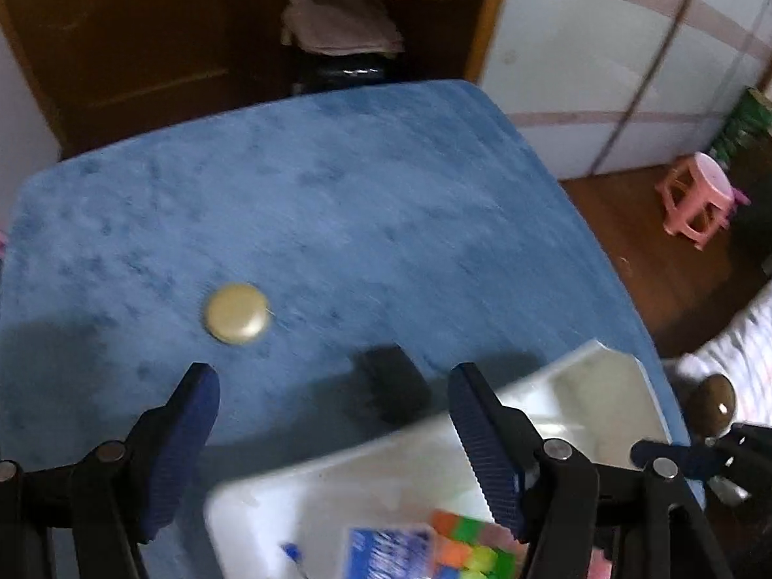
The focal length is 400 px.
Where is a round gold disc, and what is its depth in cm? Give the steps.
Pixel: (237, 314)
Edge pixels: (208, 333), (265, 295)
Size in the image = √((265 - 208)² + (333 - 295)²) = 69 px
Real size ≈ 5.5 cm
Distance from the camera = focal length · real size / size in the image = 400 · 5.5 / 69 = 31.9 cm
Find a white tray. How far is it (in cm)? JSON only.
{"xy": [590, 398], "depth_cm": 27.0}
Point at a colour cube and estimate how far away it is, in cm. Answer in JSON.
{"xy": [469, 551], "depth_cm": 19.1}
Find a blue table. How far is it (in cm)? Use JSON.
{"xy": [302, 195], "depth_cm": 38.8}
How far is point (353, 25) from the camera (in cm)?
90.4
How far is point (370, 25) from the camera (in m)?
0.904
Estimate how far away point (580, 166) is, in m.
1.223
